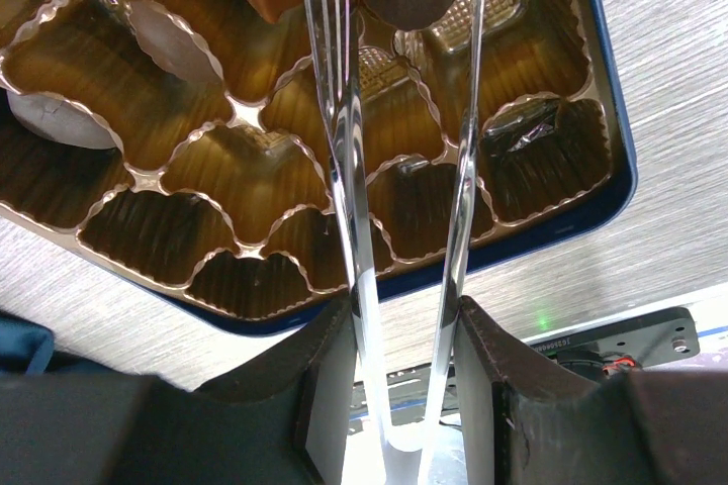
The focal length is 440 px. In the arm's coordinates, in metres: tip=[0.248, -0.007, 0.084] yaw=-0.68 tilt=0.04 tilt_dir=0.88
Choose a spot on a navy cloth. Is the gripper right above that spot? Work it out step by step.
Navy cloth: pixel (22, 354)
Going straight down, the gripper lands at: (404, 217)
Error right in the image ≈ -0.278 m
Error up in the image ≈ -0.159 m
Image right, in the arm's axes = (cos(yaw), sin(yaw)) = (cos(-0.68), sin(-0.68)) = (0.778, -0.629)
Image up, in the arm's axes = (-sin(yaw), cos(yaw)) = (0.629, 0.778)
Move = error right × image right + error up × image up = -0.278 × (0.778, -0.629) + (-0.159) × (0.629, 0.778) = (-0.316, 0.051) m
Goal = tip + move = (0.248, -0.007) + (-0.316, 0.051) = (-0.068, 0.044) m
Length of the move = √((-0.316)² + 0.051²) = 0.320 m
Lined up (within 0.02 m)? 0.320 ≥ 0.02, so no
